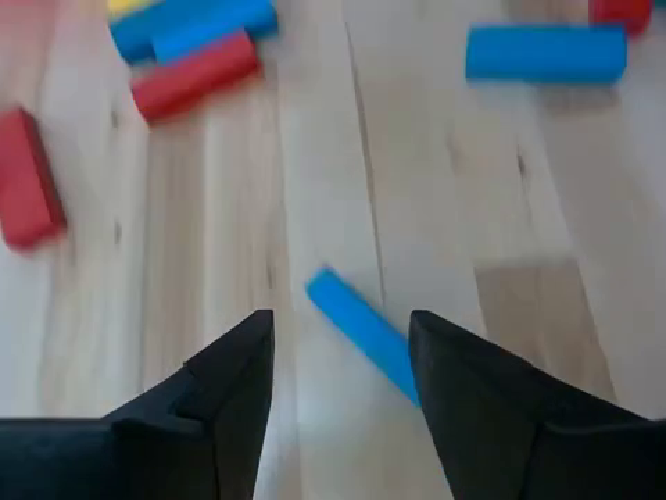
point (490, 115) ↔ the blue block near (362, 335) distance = 14 centimeters
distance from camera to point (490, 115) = 24 centimeters
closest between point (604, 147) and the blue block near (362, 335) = the blue block near (362, 335)
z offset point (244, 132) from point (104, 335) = 3 centimeters
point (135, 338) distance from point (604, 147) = 25 centimeters
